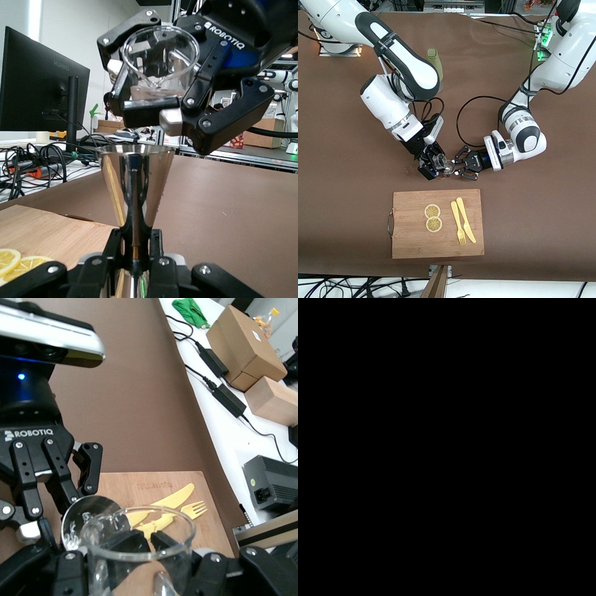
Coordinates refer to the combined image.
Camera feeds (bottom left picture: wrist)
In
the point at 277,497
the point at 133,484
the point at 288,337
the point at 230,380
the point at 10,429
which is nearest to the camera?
the point at 10,429

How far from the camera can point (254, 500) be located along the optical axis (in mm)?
534

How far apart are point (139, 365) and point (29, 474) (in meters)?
0.478

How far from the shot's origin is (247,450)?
641 mm

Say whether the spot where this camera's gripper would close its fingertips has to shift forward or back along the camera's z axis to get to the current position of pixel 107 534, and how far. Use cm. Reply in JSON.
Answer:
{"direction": "back", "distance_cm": 2.5}

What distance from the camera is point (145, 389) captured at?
1.830 feet

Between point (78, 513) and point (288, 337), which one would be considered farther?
point (288, 337)

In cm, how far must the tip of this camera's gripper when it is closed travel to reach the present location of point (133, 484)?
22.1

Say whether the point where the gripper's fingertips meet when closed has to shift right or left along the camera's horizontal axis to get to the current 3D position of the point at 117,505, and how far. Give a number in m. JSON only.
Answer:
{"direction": "left", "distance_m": 0.025}

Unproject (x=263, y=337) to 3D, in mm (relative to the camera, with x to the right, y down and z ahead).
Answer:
(422, -405, 855)

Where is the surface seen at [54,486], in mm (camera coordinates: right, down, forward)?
(-76, 32, 198)

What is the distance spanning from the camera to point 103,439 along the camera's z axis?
1.395 ft

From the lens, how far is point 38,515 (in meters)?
0.169

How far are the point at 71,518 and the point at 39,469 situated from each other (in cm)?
5.3

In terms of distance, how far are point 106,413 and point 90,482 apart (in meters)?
0.271

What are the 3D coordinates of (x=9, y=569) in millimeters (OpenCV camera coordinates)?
(-52, 46, 93)

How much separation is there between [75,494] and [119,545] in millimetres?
71

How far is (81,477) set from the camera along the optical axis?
0.727 ft

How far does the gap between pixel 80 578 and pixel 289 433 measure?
917 millimetres

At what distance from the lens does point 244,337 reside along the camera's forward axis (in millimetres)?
754

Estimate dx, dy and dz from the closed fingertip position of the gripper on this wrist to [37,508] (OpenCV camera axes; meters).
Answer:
(-0.078, -0.018, 0.008)

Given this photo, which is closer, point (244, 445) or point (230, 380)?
point (244, 445)

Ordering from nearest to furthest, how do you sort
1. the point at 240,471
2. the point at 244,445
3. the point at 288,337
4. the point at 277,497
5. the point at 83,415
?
the point at 83,415, the point at 277,497, the point at 240,471, the point at 244,445, the point at 288,337

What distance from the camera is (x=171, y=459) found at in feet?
1.569

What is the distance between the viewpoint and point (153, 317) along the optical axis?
78.0cm

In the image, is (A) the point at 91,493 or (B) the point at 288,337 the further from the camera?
(B) the point at 288,337

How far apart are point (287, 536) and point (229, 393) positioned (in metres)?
0.463
